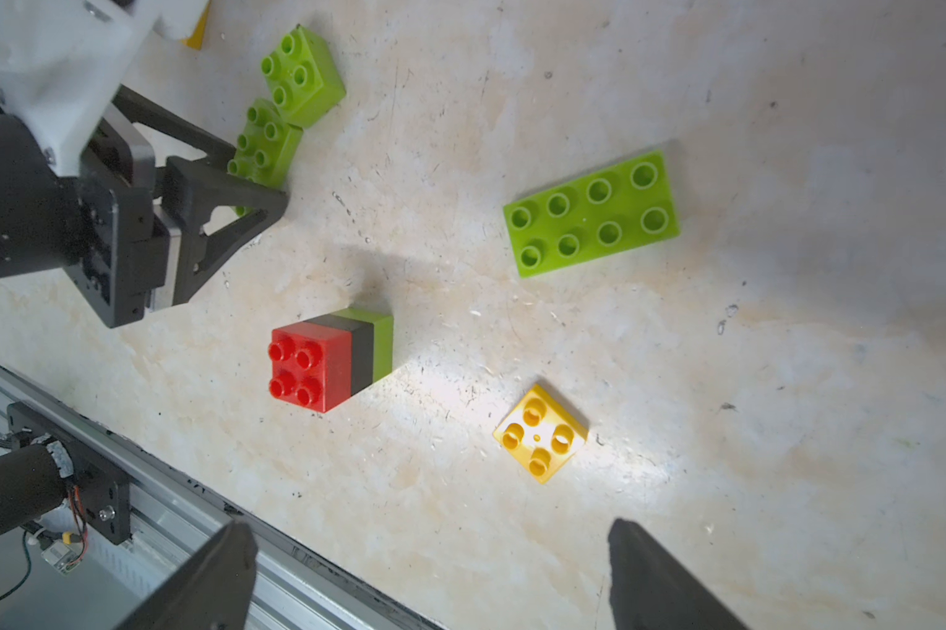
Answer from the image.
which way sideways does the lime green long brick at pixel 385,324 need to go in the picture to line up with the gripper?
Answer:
Right
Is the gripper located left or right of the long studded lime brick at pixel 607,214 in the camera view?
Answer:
Left
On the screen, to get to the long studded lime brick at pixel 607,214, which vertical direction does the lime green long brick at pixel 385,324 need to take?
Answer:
Up
